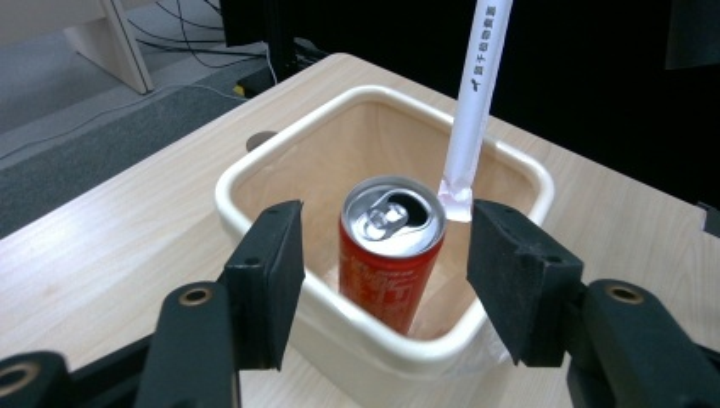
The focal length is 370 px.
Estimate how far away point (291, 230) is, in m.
0.088
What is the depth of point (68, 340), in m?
0.282
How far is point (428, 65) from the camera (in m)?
1.135
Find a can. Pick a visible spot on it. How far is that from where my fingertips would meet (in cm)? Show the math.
Where the fingertips would meet: pixel (391, 228), depth ≈ 11.4 cm
Can: pixel (393, 221), depth ≈ 18.9 cm
Forward = object depth - fingertip depth = 18.9 - 11.4 = 7.5 cm
Right of the fingertips ≈ 0.7 cm
Down from the fingertips ≈ 0.1 cm
Total distance = √(forward² + right² + down²) = √(7.5² + 0.7² + 0.1²) = 7.5 cm
